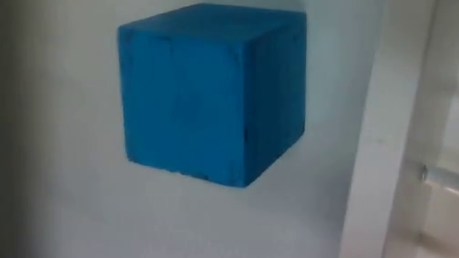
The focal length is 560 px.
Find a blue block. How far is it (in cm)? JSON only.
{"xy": [213, 73], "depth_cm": 17.9}
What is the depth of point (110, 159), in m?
0.290
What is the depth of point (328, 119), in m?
0.230
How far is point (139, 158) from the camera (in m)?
0.202
